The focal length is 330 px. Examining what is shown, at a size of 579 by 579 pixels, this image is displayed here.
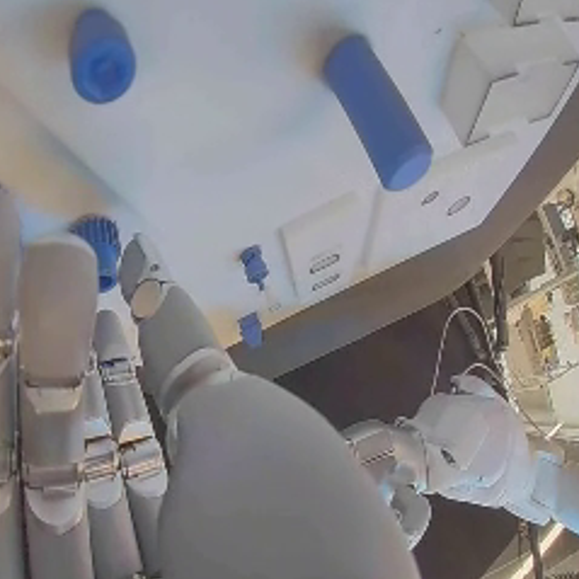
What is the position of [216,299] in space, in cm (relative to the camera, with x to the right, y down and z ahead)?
(-5.3, 0.5, 23.7)

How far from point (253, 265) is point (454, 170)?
142 mm

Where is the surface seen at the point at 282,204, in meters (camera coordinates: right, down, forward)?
(-0.003, -0.035, 0.170)

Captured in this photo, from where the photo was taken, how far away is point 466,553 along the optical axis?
47.45 inches

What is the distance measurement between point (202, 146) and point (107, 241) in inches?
1.90

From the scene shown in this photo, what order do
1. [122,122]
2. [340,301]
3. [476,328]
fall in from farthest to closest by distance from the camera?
[476,328] > [340,301] > [122,122]

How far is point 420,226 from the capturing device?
0.893ft

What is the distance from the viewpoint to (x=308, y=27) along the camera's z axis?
0.09 meters

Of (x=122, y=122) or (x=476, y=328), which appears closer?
(x=122, y=122)

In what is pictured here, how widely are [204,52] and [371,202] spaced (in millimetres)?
153

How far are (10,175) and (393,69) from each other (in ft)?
0.45

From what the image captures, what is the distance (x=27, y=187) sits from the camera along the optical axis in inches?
3.41

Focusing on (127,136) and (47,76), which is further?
(127,136)

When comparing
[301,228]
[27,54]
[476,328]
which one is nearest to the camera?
[27,54]

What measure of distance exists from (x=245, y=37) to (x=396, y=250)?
0.822ft

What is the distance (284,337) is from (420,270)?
0.19m

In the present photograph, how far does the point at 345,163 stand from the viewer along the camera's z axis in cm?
15.9

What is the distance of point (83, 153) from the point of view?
0.263 ft

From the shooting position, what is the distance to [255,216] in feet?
0.56

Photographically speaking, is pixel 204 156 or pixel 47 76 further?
pixel 204 156

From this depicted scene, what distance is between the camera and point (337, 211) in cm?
19.3

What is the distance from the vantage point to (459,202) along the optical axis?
0.26 m

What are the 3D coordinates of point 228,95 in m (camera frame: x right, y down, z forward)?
(-0.015, -0.046, 0.092)
